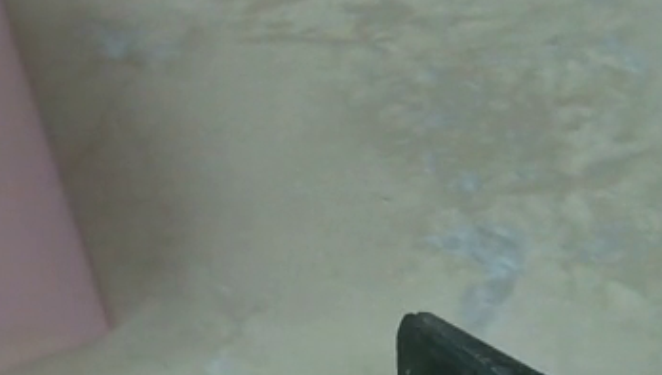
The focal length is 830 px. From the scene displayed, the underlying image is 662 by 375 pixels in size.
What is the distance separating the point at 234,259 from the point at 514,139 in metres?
0.104

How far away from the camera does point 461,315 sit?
0.291 meters

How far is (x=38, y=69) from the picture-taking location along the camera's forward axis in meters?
0.314

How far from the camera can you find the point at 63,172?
1.003 ft

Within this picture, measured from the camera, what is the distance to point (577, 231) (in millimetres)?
295

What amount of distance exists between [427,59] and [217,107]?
0.076 metres

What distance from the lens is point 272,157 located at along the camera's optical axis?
0.304m

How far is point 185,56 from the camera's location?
1.023 ft

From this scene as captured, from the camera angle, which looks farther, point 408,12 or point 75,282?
point 408,12

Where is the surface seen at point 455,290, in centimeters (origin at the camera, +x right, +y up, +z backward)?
(4.1, -3.5, -29.3)

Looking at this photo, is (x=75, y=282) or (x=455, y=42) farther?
(x=455, y=42)

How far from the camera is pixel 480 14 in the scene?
12.19 inches

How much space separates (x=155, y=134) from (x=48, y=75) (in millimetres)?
51

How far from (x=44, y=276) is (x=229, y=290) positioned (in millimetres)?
73

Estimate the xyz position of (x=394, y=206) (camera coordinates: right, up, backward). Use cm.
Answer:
(2.1, -0.7, -29.9)

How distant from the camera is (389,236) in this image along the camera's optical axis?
29.7 cm

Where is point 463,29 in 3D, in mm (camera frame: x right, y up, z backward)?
(44, 55, -309)

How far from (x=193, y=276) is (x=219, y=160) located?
0.044 metres

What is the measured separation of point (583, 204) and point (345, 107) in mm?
86

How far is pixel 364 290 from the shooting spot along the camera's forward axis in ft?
0.964
